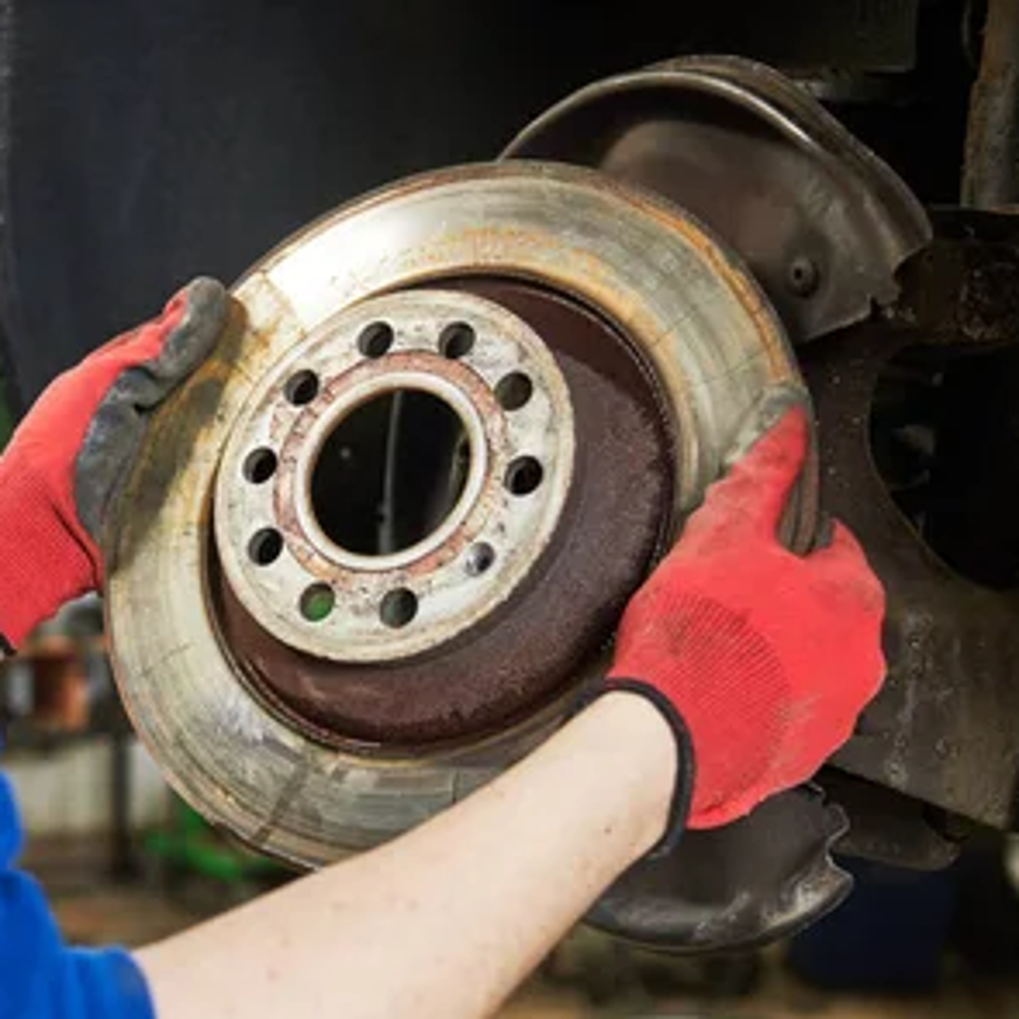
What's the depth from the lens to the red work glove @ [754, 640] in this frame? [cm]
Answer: 96.1 cm
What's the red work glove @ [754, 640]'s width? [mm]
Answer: 90 mm
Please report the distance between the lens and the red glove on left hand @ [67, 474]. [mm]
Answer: 1198 mm
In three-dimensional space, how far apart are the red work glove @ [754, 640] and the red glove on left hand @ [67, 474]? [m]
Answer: 0.351 m
